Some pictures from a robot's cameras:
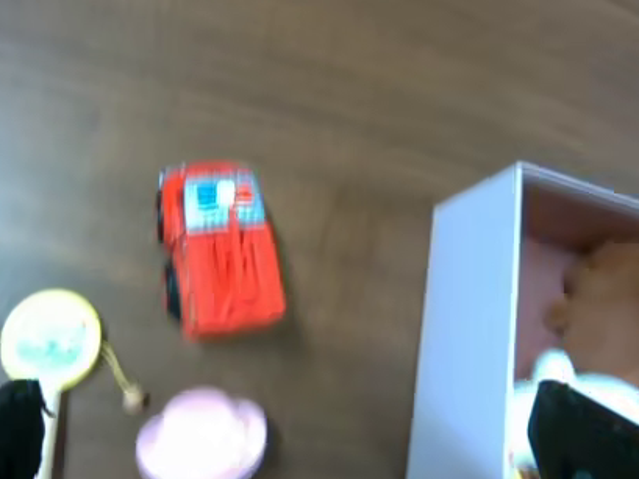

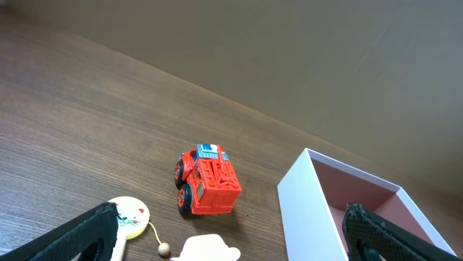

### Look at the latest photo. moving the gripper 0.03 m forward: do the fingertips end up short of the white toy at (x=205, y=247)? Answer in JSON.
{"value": true}

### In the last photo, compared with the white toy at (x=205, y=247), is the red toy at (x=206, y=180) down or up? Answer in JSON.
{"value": "up"}

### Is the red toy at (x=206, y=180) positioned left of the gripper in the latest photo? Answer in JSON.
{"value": true}

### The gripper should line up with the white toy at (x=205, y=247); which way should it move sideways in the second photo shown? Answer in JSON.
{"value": "left"}

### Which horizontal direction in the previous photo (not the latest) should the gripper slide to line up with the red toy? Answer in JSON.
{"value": "left"}

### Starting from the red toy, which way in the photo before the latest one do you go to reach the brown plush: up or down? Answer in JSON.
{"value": "down"}

